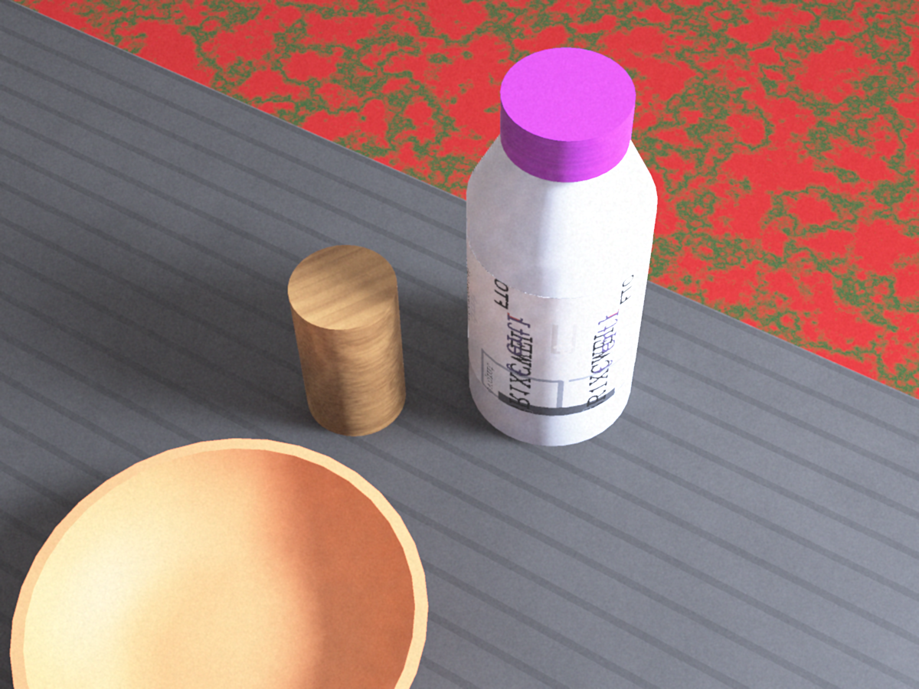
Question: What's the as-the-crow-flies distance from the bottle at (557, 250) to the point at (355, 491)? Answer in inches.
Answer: 3 inches

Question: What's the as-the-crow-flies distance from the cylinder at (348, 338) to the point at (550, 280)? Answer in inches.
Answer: 2 inches

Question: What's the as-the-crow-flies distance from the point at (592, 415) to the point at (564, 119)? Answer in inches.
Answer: 4 inches

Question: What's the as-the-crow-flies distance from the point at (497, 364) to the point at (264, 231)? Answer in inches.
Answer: 4 inches

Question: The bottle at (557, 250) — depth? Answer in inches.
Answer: 13 inches

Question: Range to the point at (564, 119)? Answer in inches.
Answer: 12 inches

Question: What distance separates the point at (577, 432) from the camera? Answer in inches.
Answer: 15 inches

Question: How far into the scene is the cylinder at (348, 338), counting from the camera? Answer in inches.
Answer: 14 inches

